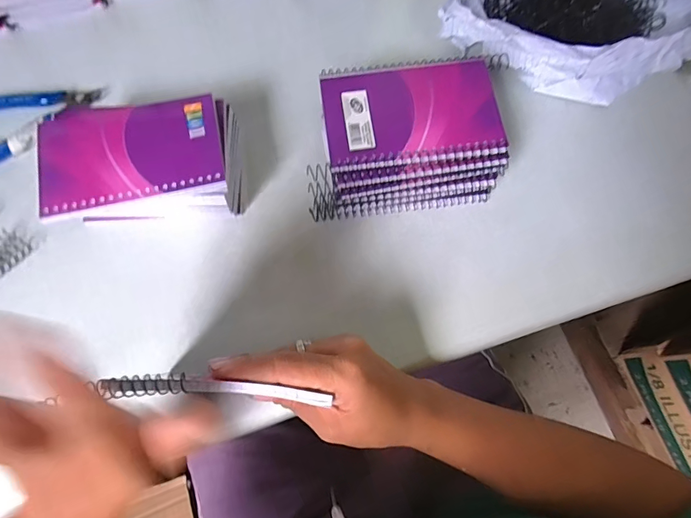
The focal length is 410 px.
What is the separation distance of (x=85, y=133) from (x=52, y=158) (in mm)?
29

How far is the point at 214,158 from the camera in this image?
0.30 metres

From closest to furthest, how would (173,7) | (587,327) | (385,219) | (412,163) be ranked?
(412,163) < (385,219) < (173,7) < (587,327)

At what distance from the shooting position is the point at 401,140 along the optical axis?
298 mm

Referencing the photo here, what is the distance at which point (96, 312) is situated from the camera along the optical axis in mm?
329

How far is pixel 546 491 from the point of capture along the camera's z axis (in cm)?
27.1

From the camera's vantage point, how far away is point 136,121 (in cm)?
31.6

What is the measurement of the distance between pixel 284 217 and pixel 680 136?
0.37 metres

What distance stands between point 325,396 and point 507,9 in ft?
1.29

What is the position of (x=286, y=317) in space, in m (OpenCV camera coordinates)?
(-0.046, 0.047, 0.327)

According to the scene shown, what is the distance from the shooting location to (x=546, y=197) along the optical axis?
356 millimetres

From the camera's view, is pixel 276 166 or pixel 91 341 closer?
pixel 91 341

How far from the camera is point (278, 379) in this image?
0.23m

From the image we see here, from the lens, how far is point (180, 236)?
0.35 meters

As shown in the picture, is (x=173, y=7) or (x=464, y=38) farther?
(x=173, y=7)

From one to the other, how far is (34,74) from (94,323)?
26.2cm

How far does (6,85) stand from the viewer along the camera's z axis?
39.7 cm

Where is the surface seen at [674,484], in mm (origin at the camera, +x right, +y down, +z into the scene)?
(218, 149, 266)

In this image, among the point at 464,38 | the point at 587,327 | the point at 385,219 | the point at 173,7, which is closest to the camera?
the point at 385,219

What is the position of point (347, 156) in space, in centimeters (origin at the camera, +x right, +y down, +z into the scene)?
(0.2, -7.3, 29.5)

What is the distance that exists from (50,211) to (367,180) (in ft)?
0.74

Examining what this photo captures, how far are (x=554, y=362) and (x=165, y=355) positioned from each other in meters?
1.05

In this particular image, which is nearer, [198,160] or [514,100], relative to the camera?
[198,160]
